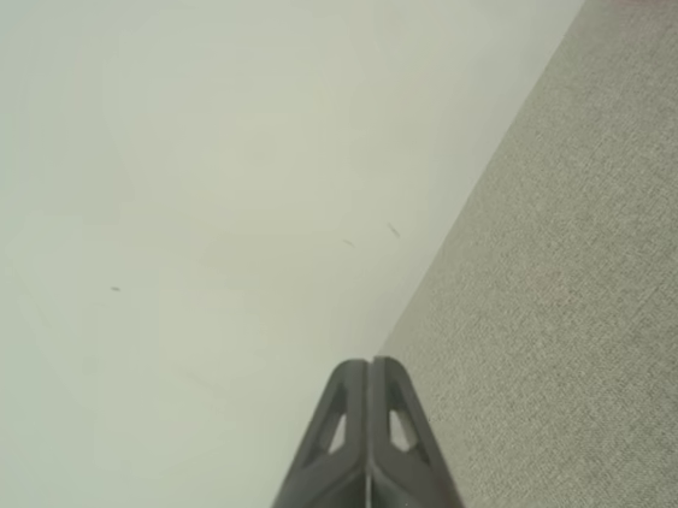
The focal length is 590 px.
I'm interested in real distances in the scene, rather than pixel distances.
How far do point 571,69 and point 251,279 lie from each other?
0.37m

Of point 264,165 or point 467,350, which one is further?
point 264,165

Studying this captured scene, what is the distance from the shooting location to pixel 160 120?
0.59 m

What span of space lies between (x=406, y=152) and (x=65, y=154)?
0.32 meters

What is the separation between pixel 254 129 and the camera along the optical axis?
1.924 feet

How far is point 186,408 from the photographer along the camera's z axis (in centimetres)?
70.6

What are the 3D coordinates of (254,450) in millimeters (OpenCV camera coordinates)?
(-107, 247, 726)

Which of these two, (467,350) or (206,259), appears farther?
(206,259)

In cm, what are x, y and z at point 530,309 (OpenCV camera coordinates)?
(10.1, 2.9, 30.4)

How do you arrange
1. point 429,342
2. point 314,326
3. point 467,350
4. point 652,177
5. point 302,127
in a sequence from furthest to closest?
point 314,326, point 302,127, point 429,342, point 467,350, point 652,177

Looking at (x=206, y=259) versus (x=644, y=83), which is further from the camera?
(x=206, y=259)

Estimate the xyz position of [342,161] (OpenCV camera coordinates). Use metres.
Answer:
(0.005, -0.087, 0.594)

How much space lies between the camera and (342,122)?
1.905 ft

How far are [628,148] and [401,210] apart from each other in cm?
33.2

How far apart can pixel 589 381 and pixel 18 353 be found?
655mm

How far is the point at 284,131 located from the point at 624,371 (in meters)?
0.43

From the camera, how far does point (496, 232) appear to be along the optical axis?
39.5 centimetres

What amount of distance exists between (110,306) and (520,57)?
0.48 metres

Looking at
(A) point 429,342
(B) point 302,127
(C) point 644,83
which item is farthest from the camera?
(B) point 302,127

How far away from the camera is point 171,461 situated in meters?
0.74

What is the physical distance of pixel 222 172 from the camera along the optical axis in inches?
23.68

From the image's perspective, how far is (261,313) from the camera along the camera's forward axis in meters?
0.66

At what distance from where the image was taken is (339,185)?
603 mm
